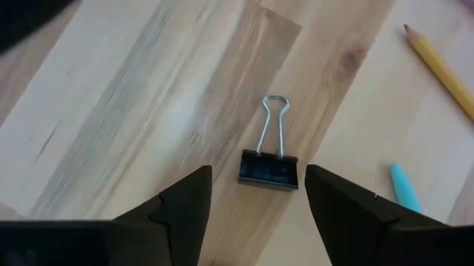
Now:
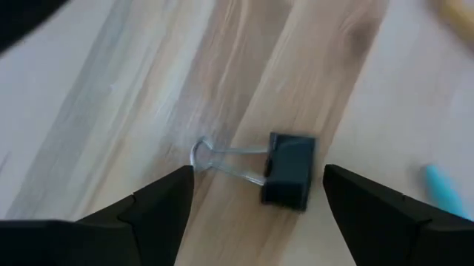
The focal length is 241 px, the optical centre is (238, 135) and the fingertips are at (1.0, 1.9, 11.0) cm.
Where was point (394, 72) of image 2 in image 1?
[375, 89]
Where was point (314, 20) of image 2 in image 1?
[317, 42]
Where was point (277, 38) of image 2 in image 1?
[287, 54]
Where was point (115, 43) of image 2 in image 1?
[153, 45]
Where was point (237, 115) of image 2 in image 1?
[249, 112]
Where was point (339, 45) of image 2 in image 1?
[335, 64]
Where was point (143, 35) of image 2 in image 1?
[176, 42]
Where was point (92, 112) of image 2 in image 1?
[129, 99]
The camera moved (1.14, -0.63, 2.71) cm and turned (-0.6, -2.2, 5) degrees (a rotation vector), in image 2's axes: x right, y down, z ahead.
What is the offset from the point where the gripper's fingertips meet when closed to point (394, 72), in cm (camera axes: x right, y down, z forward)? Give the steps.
Match in image 1: (375, 89)
Lens distortion: small
With the camera's turn undone = (375, 89) rotated by (0.6, 2.2, -5) degrees = (383, 73)
Shift in x = 383 − 394 = -11 px
Pixels from centre = 383 − 238 = 145 px
Depth = (focal length × move right − pixels from centre × move ahead) / shift = (241 × 1.14 − 145 × 2.71) / (-11) = (274.74 − 392.95) / (-11) = -118.21 / (-11) = 10.7 cm
Right of the camera = (x − centre x) × depth / focal length = (394 − 238) × 10.7 / 241 = 6.9 cm
Down from the camera = (y − centre y) × depth / focal length = (72 − 135) × 10.7 / 241 = -2.8 cm
From the fingertips = (right, down, depth) − fingertips = (6.9, -2.8, 10.7) − (1.0, 1.9, 11.0) = (5.9, -4.7, -0.3) cm
Is that point where the fingertips would close? no
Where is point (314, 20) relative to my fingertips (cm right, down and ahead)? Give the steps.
Match in image 1: (317, 42)
Lens distortion: small
With the camera's turn undone = (317, 42) rotated by (0.6, 2.2, -5) degrees = (319, 31)
Shift in y = 31 − 20 = 11 px
Pixels from centre = 31 − 135 = -104 px
Depth = (focal length × move down − pixels from centre × move ahead) / shift = (241 × (-0.63) − (-104) × 2.71) / 11 = (-151.83 − (-281.84)) / 11 = 130.01 / 11 = 11.8 cm
Right of the camera = (x − centre x) × depth / focal length = (314 − 238) × 11.8 / 241 = 3.7 cm
Down from the camera = (y − centre y) × depth / focal length = (20 − 135) × 11.8 / 241 = -5.6 cm
From the fingertips = (right, down, depth) − fingertips = (3.7, -5.6, 11.8) − (1.0, 1.9, 11.0) = (2.7, -7.5, 0.8) cm
Is that point where the fingertips would close? no
